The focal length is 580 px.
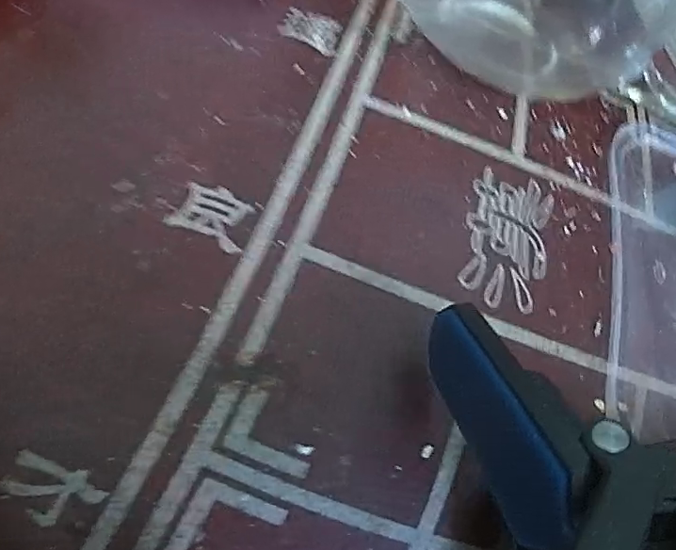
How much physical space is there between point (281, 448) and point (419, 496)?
38 millimetres

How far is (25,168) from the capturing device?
154 millimetres

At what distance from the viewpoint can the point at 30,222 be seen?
5.81 inches

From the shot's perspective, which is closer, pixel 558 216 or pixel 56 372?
pixel 56 372

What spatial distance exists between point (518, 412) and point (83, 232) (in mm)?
122

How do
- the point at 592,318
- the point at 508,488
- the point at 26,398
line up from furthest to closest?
the point at 592,318 → the point at 26,398 → the point at 508,488

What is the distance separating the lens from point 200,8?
196mm

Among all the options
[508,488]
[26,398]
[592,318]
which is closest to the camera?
[508,488]

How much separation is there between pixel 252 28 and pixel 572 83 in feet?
0.39

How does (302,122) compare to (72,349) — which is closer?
(72,349)

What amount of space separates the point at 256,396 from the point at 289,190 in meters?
0.06

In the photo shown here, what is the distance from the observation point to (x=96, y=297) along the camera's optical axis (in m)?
0.14

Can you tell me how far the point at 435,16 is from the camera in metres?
0.18

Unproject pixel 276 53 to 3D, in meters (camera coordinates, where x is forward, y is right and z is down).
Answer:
(0.193, -0.020, -0.078)

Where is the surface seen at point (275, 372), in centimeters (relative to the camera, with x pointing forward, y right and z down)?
(14.7, -1.5, 2.5)

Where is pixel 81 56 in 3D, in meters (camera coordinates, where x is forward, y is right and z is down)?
(0.176, -0.088, -0.075)

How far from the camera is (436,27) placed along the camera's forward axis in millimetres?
184

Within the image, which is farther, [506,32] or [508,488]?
[506,32]

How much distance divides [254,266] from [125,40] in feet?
0.32

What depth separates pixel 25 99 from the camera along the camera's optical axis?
0.538ft

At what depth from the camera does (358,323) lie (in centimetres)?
15.7

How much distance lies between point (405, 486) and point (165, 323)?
76 mm

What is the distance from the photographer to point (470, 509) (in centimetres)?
14.0
